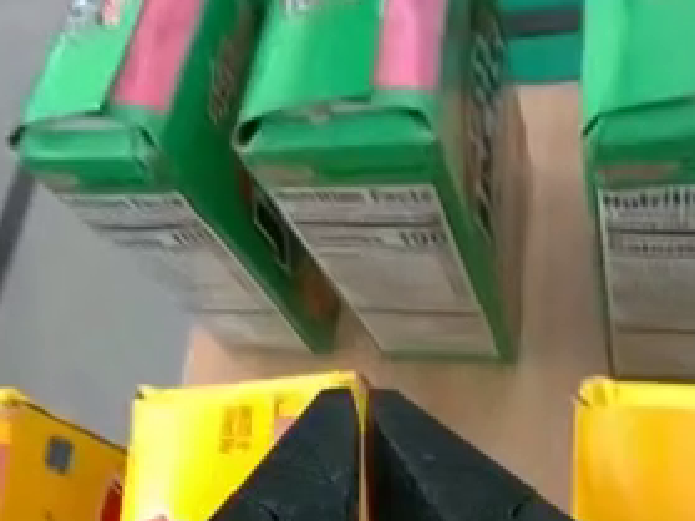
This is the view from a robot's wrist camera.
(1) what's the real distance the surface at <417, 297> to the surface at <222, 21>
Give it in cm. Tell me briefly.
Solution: I'd say 8.1 cm.
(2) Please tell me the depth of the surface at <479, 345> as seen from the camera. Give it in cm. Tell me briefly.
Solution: Around 22.9 cm.
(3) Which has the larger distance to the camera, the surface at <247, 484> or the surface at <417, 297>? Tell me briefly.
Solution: The surface at <417, 297> is the more distant one.
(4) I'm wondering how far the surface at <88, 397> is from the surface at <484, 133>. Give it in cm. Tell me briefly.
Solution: Roughly 137.8 cm in a straight line.
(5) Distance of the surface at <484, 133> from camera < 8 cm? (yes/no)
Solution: no
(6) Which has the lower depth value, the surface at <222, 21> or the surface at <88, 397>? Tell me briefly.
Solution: The surface at <222, 21> is closest.
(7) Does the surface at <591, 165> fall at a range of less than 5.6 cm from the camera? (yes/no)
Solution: no
